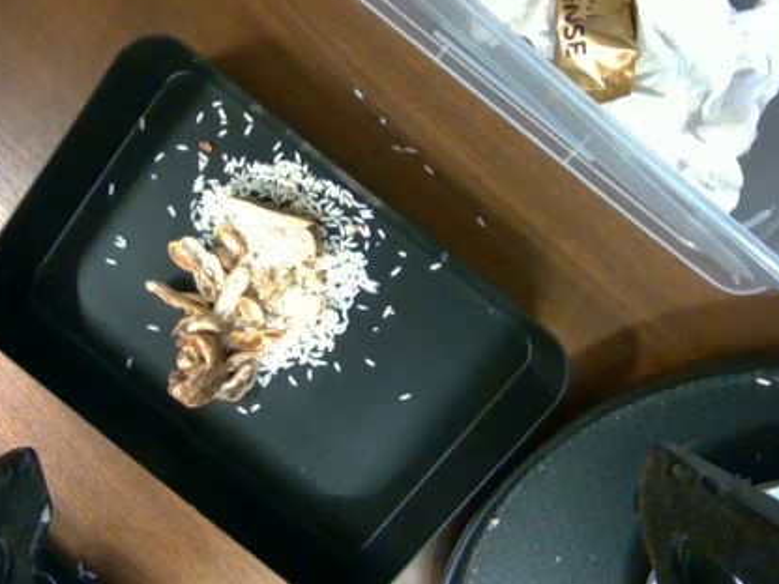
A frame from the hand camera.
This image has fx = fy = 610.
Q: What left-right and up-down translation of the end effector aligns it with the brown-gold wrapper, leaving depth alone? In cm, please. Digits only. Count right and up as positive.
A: 11.4, 4.8
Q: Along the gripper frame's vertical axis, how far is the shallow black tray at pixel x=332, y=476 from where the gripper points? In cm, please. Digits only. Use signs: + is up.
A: -18.9
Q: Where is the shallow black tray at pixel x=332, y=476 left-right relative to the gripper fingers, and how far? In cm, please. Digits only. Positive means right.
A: -0.9
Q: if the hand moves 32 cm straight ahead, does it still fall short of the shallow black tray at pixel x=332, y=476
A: No.
